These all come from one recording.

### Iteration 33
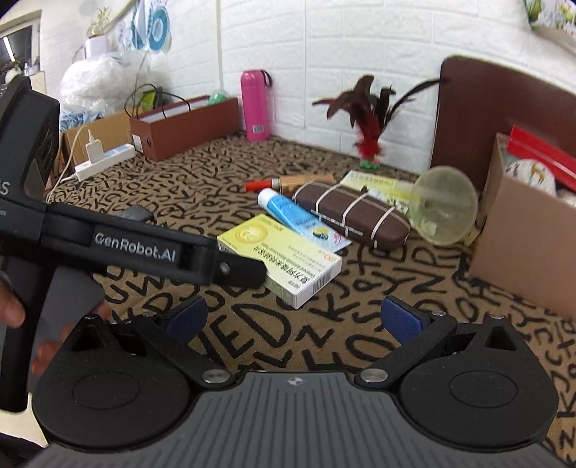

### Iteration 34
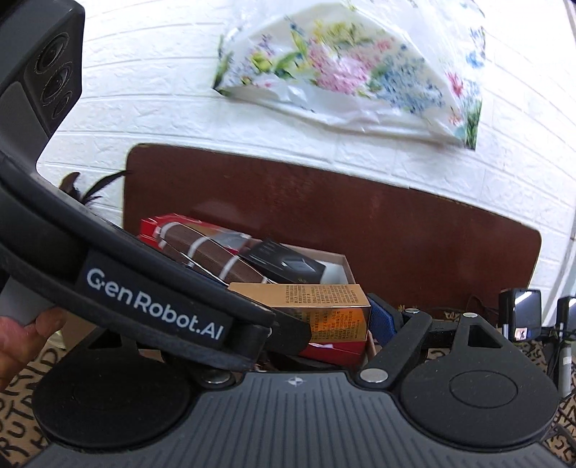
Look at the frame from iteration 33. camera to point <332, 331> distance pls 20.8 centimeters
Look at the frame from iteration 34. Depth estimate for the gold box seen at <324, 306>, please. 12.1 centimeters
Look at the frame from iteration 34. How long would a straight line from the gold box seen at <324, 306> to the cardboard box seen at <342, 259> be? 29.1 centimeters
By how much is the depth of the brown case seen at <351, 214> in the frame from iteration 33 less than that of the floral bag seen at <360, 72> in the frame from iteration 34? 4.7 centimeters
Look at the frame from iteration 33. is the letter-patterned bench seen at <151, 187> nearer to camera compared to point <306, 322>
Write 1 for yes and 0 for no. 0
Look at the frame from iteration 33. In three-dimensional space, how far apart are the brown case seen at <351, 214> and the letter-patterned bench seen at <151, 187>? 38.3 centimeters
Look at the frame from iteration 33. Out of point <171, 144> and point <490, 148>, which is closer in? Point <490, 148>
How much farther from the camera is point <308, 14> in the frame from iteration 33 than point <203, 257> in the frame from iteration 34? 22.6 centimeters
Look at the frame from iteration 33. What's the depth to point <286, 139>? 70.2 centimeters
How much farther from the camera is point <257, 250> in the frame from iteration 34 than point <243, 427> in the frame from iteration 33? 30.7 centimeters
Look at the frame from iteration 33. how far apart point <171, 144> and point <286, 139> 30.6 centimeters
